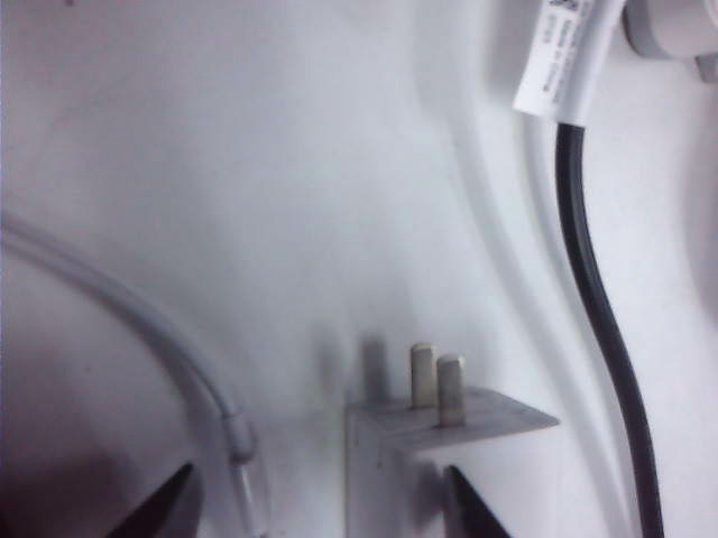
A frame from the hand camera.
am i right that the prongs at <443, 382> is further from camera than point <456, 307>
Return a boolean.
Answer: False
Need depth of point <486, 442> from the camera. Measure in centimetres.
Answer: 10.8 cm.
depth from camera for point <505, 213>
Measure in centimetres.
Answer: 14.0 cm.
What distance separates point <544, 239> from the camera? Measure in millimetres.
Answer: 145 mm.
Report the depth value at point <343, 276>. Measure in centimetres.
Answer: 12.3 cm.
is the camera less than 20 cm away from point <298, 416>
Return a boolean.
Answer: True
